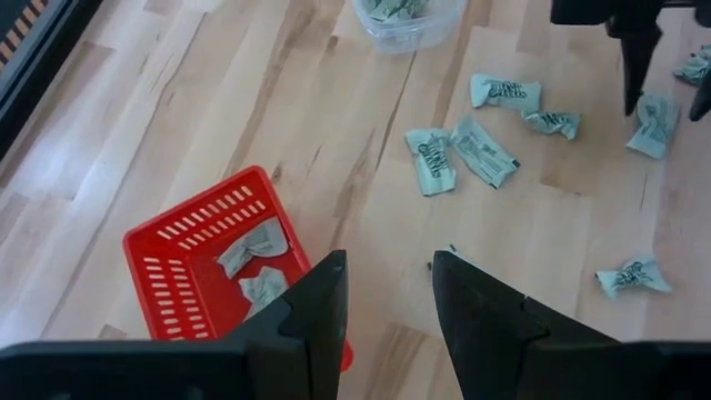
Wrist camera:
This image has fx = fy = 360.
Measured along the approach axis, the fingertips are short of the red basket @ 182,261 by 165 millimeters.
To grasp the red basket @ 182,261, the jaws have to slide left.
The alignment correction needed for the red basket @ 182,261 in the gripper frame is 156 millimeters to the left and 91 millimeters down.
